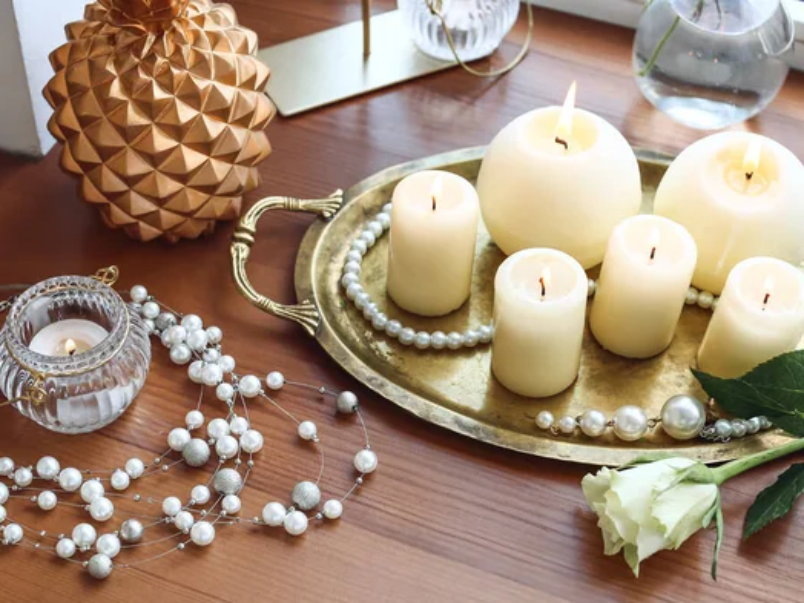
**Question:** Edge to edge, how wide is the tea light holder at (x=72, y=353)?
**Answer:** about 81 mm

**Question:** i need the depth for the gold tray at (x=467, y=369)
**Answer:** about 958 mm

